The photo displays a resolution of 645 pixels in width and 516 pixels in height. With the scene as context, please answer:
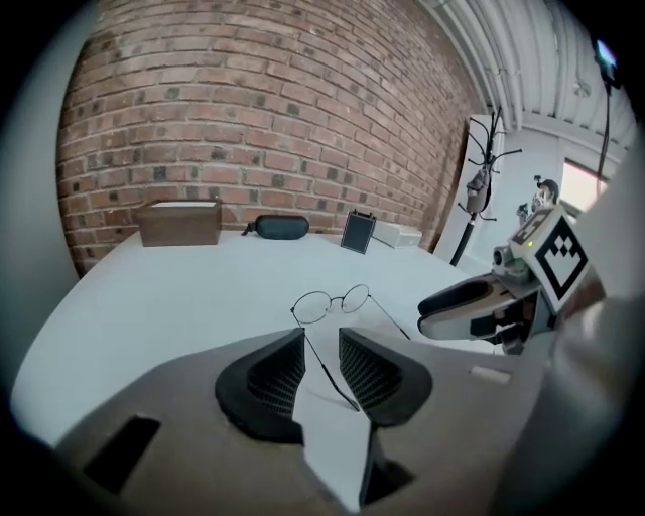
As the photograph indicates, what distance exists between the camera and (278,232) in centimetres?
42.6

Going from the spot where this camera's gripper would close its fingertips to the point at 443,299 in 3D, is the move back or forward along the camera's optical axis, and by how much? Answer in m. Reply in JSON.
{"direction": "forward", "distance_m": 0.042}

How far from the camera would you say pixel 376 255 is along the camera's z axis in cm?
50.6

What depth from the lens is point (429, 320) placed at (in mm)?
140

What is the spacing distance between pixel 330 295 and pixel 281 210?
1.175 feet

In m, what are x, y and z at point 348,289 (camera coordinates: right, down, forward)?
(0.050, 0.071, 0.300)

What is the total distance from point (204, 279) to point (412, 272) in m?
0.539

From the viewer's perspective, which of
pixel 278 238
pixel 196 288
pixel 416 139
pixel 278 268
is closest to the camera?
pixel 196 288

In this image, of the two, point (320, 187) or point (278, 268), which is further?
point (320, 187)

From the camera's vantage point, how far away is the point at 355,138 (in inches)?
19.40

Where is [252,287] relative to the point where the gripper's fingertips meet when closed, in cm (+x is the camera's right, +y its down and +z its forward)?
(-12.9, 0.3, 13.4)

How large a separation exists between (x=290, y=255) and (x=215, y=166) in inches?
13.33

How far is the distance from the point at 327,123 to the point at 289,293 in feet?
1.788

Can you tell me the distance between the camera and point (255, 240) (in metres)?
0.411

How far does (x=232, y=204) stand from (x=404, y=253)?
0.668m

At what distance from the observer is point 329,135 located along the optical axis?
44.7 centimetres

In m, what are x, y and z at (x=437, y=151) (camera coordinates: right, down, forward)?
(0.757, -0.681, 0.749)

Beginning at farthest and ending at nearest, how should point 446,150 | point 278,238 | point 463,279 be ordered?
point 446,150 → point 463,279 → point 278,238

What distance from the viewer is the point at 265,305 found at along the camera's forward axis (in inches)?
8.52

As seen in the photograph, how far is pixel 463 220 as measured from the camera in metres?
0.931

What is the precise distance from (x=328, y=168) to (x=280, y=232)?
0.294 meters

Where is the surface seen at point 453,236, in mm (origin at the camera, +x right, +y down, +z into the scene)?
(1050, -148, 1010)

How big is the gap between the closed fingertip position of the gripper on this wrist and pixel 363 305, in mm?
171

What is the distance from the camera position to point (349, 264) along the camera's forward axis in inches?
15.79

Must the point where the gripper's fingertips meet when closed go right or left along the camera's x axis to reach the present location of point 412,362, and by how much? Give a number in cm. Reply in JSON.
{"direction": "right", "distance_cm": 3.5}

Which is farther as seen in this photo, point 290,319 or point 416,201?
point 416,201

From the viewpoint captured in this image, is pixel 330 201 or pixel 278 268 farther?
pixel 330 201
